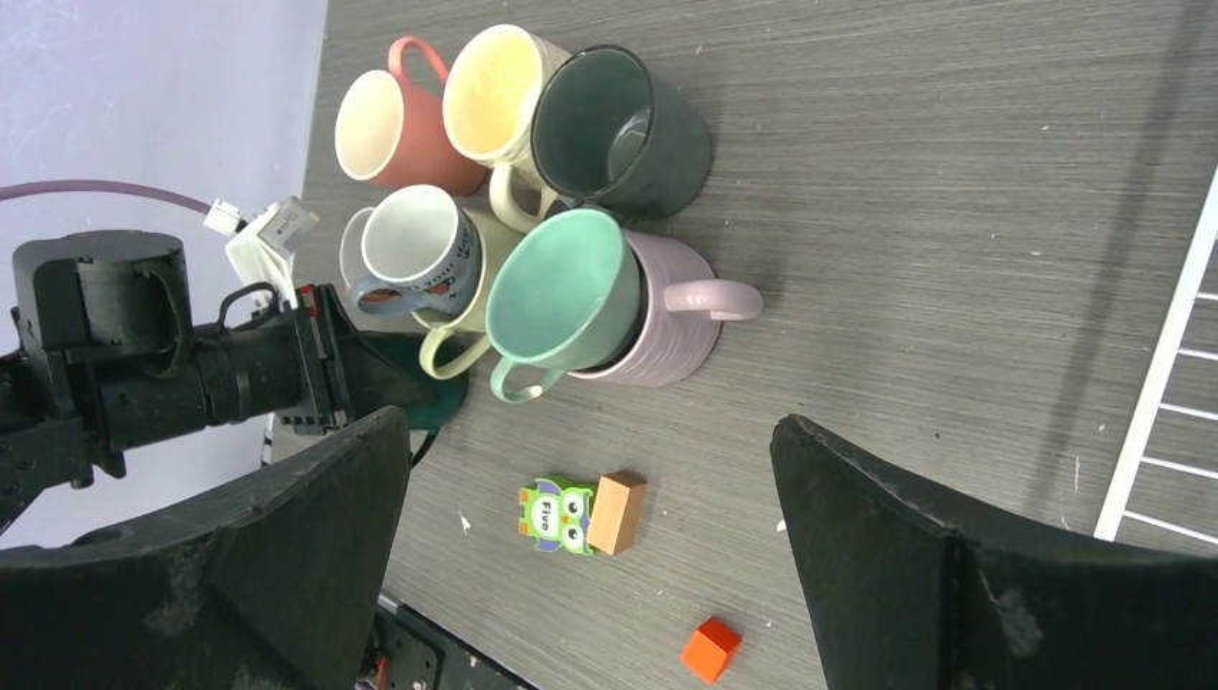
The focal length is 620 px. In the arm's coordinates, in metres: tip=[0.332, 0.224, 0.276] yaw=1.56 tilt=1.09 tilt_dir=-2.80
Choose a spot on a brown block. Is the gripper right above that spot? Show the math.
Brown block: pixel (624, 488)
Where the gripper would land: (842, 421)
Gap right in the picture ≈ -0.140 m
Gap up in the picture ≈ -0.045 m
Picture right, in the arm's axes = (cos(yaw), sin(yaw)) = (cos(1.56), sin(1.56)) = (0.011, 1.000)
Picture up, in the arm's axes = (-sin(yaw), cos(yaw)) = (-1.000, 0.011)
Move = gap right × picture right + gap up × picture up = -0.140 × (0.011, 1.000) + (-0.045) × (-1.000, 0.011) = (0.043, -0.140) m
Target = tip + move = (0.332, 0.224) + (0.043, -0.140) = (0.375, 0.084) m
Length of the move = √(0.043² + (-0.140)²) = 0.146 m
Lined up (within 0.02 m)? 0.146 ≥ 0.02, so no
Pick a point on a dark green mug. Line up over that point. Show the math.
Dark green mug: pixel (619, 128)
Where the gripper would land: (842, 421)
Gap right in the picture ≈ -0.135 m
Gap up in the picture ≈ 0.206 m
Picture right, in the arm's axes = (cos(yaw), sin(yaw)) = (cos(1.56), sin(1.56)) = (0.011, 1.000)
Picture up, in the arm's axes = (-sin(yaw), cos(yaw)) = (-1.000, 0.011)
Move = gap right × picture right + gap up × picture up = -0.135 × (0.011, 1.000) + 0.206 × (-1.000, 0.011) = (-0.207, -0.133) m
Target = tip + move = (0.332, 0.224) + (-0.207, -0.133) = (0.125, 0.091) m
Length of the move = √((-0.207)² + (-0.133)²) = 0.246 m
Lined up already (within 0.02 m)? 0.246 ≥ 0.02, so no
